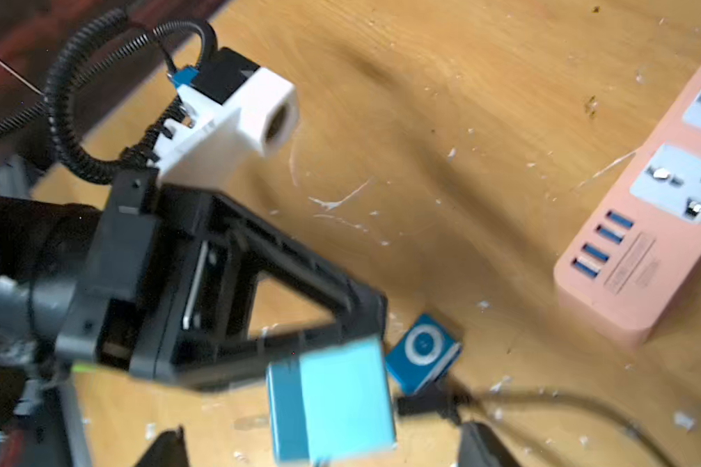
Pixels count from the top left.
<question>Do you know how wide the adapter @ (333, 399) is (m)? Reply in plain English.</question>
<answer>The adapter @ (333, 399) measures 0.040 m across.</answer>
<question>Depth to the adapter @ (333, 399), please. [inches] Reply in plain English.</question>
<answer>The distance between the lens and the adapter @ (333, 399) is 6.1 in.</answer>
